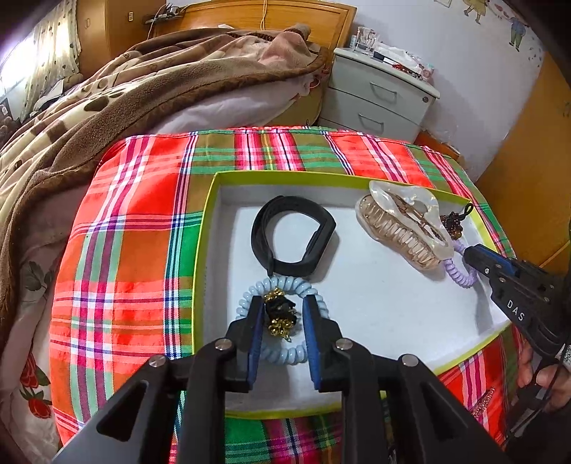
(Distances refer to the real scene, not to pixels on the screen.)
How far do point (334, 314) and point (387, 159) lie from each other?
0.689 ft

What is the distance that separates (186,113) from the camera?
30.8 cm

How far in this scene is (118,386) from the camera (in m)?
0.087

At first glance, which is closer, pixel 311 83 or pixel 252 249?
pixel 252 249

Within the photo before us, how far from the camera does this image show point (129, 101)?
9.65 inches

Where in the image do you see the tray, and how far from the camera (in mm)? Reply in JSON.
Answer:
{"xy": [211, 228], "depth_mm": 136}

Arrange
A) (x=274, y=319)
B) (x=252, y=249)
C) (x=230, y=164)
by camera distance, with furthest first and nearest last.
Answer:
(x=230, y=164) → (x=252, y=249) → (x=274, y=319)

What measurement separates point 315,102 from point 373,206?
73.3 centimetres

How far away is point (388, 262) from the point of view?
16.2 cm

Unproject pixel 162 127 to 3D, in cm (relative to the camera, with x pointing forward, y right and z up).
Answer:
(28.9, -20.0, 19.7)

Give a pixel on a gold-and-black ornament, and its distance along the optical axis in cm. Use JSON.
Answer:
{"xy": [280, 314], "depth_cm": 11.9}

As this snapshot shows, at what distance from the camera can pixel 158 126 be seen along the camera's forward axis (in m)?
0.285

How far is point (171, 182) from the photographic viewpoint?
172mm

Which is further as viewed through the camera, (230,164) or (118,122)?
(118,122)

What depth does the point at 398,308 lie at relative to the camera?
142 mm

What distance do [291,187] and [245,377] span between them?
135 mm

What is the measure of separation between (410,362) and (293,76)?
60.3 cm

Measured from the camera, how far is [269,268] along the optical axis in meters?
0.133

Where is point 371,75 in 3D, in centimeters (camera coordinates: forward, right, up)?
(55.0, 31.0, 59.2)
